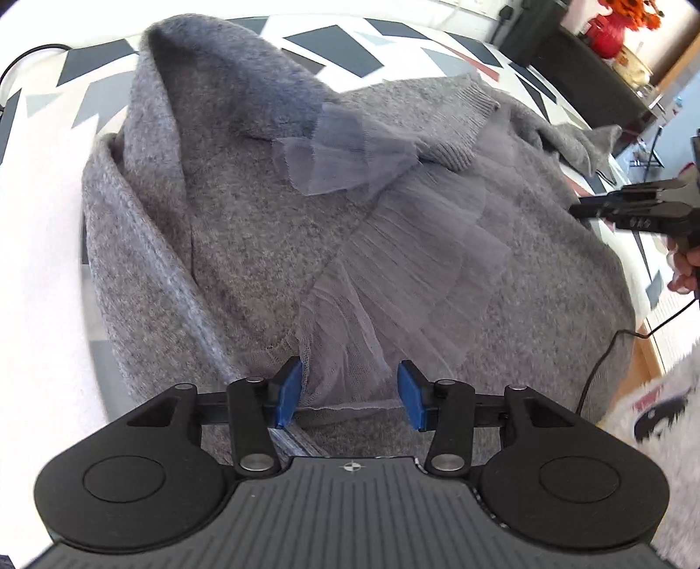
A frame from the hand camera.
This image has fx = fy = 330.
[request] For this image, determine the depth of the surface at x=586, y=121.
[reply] 48.6 centimeters
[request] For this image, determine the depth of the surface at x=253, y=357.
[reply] 14.5 centimeters
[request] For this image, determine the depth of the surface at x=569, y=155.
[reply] 33.0 centimeters
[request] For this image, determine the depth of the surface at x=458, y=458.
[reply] 6.2 centimeters
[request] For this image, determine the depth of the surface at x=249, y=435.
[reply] 7.1 centimeters
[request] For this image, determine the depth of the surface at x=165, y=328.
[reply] 12.9 centimeters
